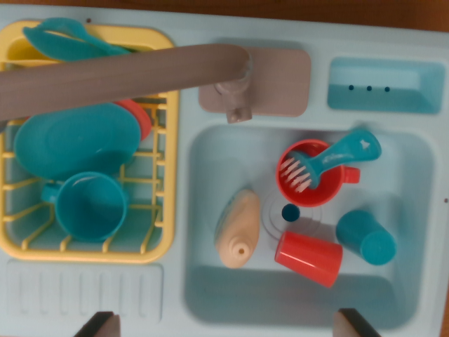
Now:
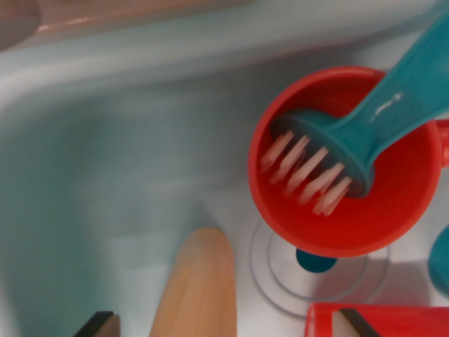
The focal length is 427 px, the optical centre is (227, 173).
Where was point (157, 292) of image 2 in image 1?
[219, 213]
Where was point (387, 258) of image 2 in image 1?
[319, 221]
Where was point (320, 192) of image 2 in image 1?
[299, 182]
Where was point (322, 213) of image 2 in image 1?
[298, 191]
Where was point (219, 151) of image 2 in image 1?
[261, 159]
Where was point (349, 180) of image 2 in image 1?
[311, 180]
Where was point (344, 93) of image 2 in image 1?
[316, 148]
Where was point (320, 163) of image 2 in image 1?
[302, 172]
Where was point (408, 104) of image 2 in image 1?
[335, 157]
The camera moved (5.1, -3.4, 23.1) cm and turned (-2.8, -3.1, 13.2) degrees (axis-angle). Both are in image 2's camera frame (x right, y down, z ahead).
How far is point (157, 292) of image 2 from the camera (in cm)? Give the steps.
Same point in image 1: (219, 213)
Lens distortion: small
With the camera's turn undone = (219, 213) rotated by (2.8, 3.1, -13.2) degrees = (249, 190)
Disparity in y = 190 - 292 = -102 px
Pixels from centre = 190 - 173 = 17 px
Depth = (focal length * move down - pixels from centre * move ahead) / disparity = (427 * (-3.4) - 17 * 23.1) / (-102) = (-1451.8 - 392.7) / (-102) = -1844.5 / (-102) = 18.1 cm
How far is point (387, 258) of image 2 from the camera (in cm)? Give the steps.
Same point in image 1: (319, 221)
Lens distortion: small
With the camera's turn undone = (319, 221) rotated by (2.8, 3.1, -13.2) degrees = (349, 176)
Disparity in y = 176 - 258 = -82 px
Pixels from centre = 176 - 173 = 3 px
Depth = (focal length * move down - pixels from centre * move ahead) / disparity = (427 * (-3.4) - 3 * 23.1) / (-82) = (-1451.8 - 69.3) / (-82) = -1521.1 / (-82) = 18.5 cm
